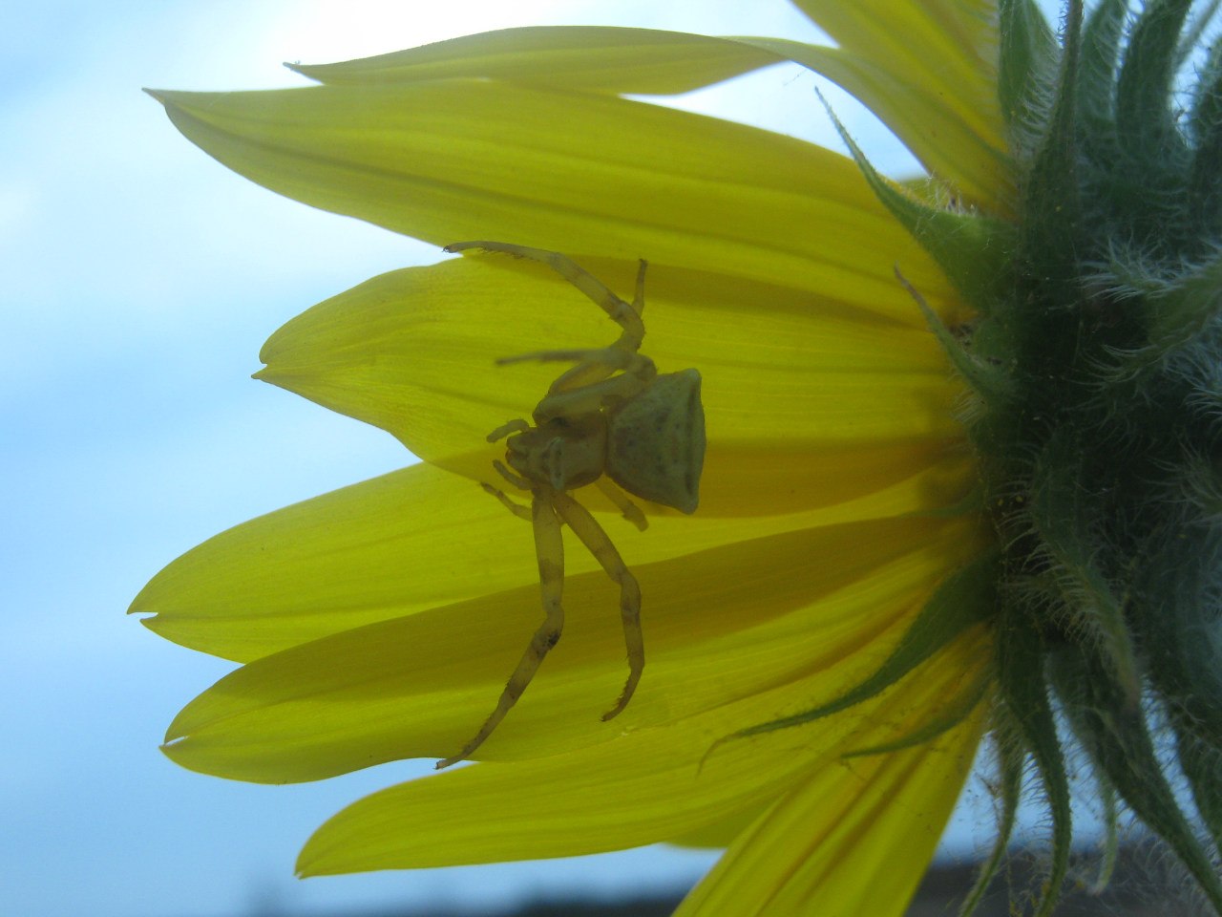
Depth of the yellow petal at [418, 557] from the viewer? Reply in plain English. Estimated at 78 millimetres.
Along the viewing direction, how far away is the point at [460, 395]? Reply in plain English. Its depth is about 77 millimetres.
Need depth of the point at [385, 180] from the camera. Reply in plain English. 75 millimetres, roughly.
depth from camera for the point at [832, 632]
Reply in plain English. Somewhere near 77 millimetres.
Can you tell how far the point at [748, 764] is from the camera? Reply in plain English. That's 77 millimetres.
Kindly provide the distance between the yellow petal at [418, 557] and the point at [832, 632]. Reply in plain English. approx 20 millimetres
